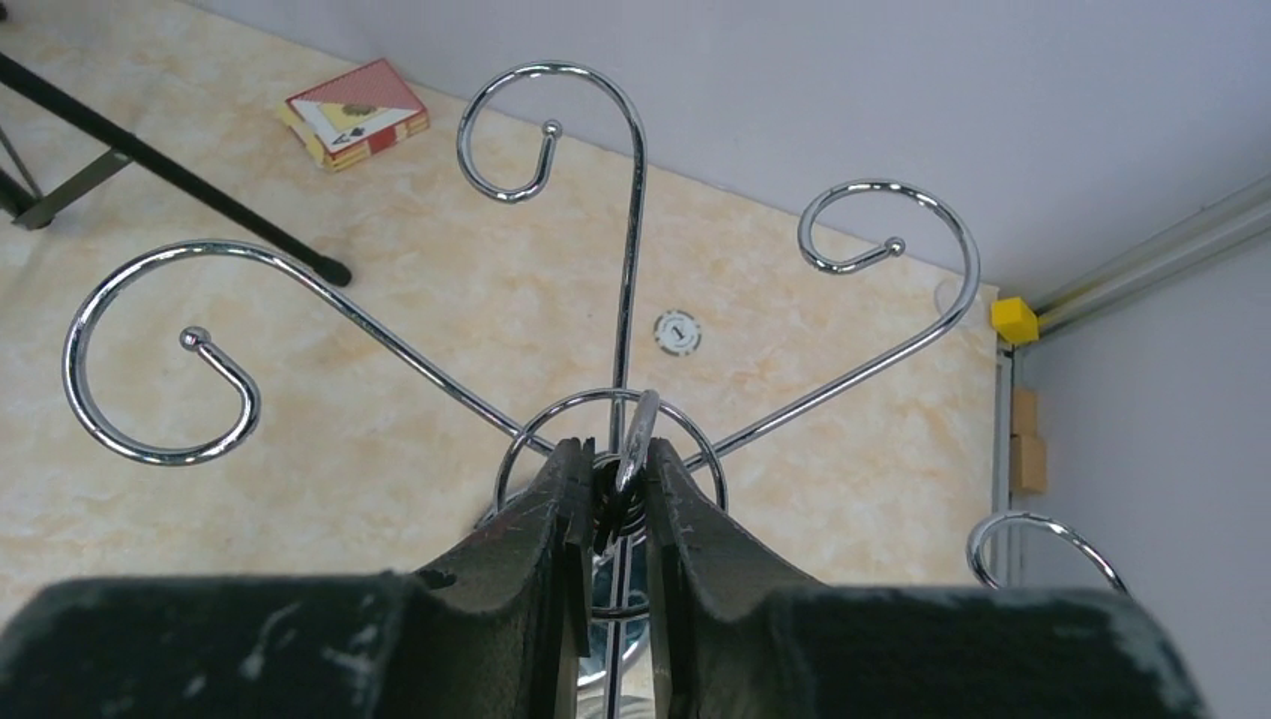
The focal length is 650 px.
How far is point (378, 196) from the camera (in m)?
0.526
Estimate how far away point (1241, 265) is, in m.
0.475
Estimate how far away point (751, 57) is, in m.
0.469
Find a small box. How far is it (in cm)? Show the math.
Pixel: (358, 113)
Endpoints: (300, 140), (410, 89)
Apparent size = √((410 - 300)² + (140 - 89)²) = 121 px
Physical size ≈ 9.8 cm
Depth = focal length × physical size / apparent size = 650 × 9.8 / 121 = 52.6 cm
